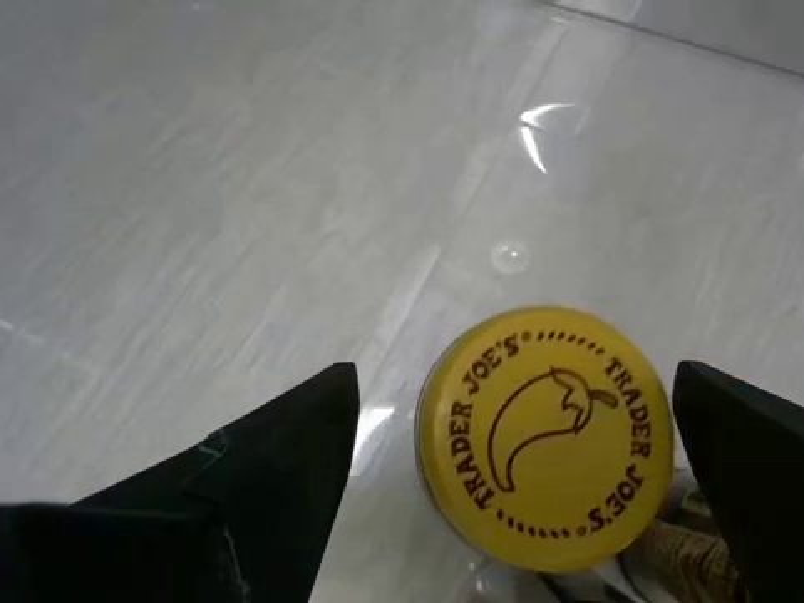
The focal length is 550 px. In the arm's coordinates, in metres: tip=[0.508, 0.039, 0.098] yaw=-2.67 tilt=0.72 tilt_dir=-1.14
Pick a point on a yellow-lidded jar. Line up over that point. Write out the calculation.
Yellow-lidded jar: at (550, 439)
Spot straight below the gripper: (533, 392)
Offset right in the picture ≈ 0.002 m
Offset up in the picture ≈ -0.010 m
Picture right, in the arm's axes = (cos(yaw), sin(yaw)) = (cos(-2.67), sin(-2.67)) = (-0.891, -0.454)
Picture up, in the arm's axes = (-sin(yaw), cos(yaw)) = (0.454, -0.891)
Move = offset right * picture right + offset up * picture up = 0.002 * (-0.891, -0.454) + (-0.010) * (0.454, -0.891) = (-0.006, 0.008) m
Goal = tip + move = (0.508, 0.039) + (-0.006, 0.008) = (0.502, 0.047) m
Length of the move = sqrt((-0.006)^2 + 0.008^2) = 0.010 m
Already lined up (within 0.02 m)? 0.010 < 0.02, so yes
